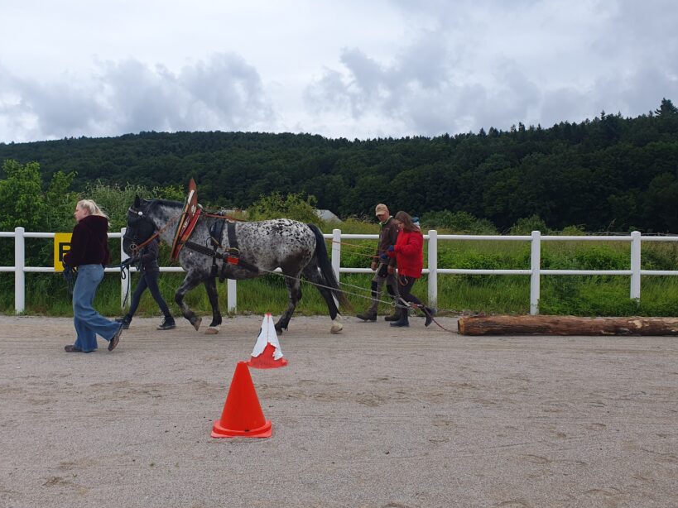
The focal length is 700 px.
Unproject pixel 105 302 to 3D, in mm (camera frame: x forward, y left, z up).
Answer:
(11488, 3881, -805)

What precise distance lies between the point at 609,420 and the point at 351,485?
7.82 ft

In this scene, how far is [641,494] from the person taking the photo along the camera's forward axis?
12.6 feet

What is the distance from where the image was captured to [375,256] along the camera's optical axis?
10.8 meters

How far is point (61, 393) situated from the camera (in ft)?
19.0

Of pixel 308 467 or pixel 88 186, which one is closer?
pixel 308 467

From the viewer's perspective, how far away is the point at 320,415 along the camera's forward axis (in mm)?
5263

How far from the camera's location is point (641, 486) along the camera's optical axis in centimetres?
396

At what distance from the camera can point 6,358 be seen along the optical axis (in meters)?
7.32

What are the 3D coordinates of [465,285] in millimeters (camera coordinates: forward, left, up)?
(12830, -2301, -561)

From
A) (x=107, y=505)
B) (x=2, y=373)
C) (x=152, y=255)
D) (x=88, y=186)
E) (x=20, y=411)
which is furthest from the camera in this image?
(x=88, y=186)

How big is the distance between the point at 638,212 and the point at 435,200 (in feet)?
54.0

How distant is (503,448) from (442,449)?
1.30 feet

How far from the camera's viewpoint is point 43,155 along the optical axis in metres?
62.5

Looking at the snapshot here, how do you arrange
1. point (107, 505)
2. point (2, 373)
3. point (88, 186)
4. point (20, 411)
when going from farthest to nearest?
point (88, 186), point (2, 373), point (20, 411), point (107, 505)

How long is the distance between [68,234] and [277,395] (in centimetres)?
610

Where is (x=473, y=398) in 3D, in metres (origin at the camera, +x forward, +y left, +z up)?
(5.87, -1.12, -1.19)

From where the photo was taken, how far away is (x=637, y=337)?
952cm

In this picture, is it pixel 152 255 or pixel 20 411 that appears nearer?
pixel 20 411

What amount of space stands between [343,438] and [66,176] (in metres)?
11.9

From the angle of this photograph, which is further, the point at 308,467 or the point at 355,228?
the point at 355,228

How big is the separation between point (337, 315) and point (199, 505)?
613 cm

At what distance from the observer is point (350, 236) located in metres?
11.7
